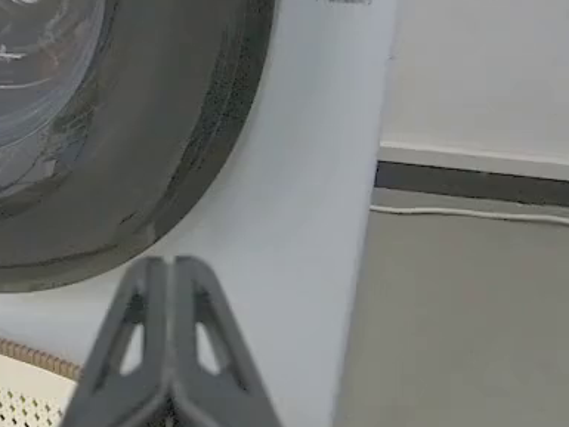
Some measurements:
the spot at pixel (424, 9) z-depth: 95.6 centimetres.
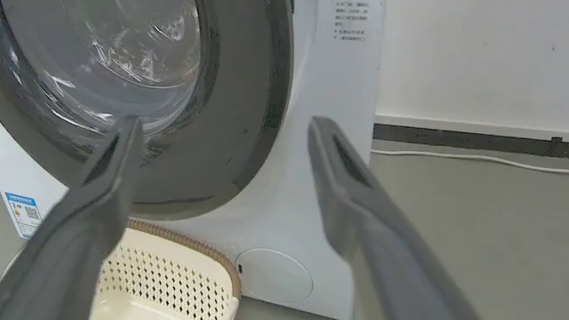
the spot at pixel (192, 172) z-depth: 49.6 centimetres.
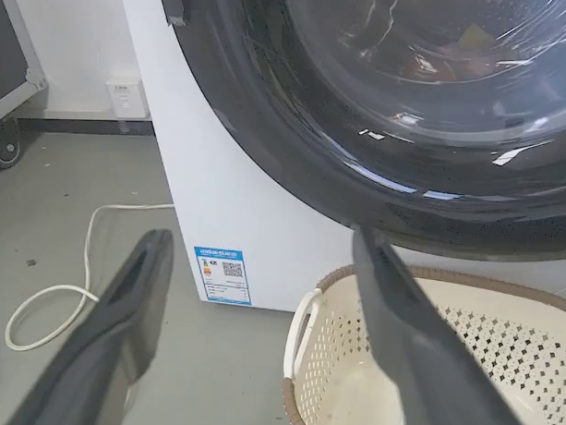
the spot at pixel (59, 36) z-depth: 109.2 centimetres.
